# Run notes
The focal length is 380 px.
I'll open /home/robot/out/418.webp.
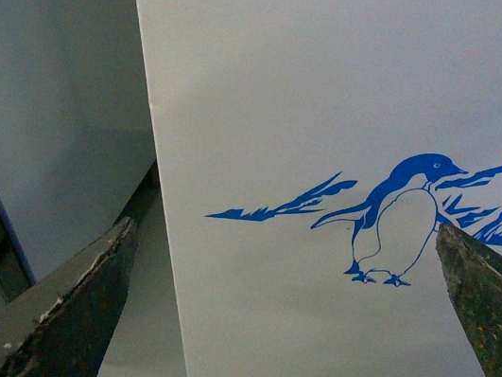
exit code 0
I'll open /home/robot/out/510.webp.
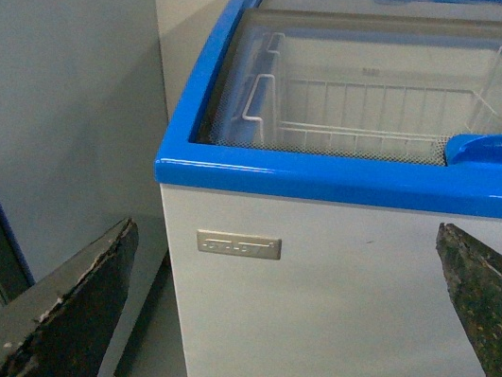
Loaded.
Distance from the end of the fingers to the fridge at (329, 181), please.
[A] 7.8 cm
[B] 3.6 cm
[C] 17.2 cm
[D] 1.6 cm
C
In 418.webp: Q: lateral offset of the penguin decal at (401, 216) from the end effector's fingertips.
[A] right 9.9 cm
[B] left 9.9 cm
A
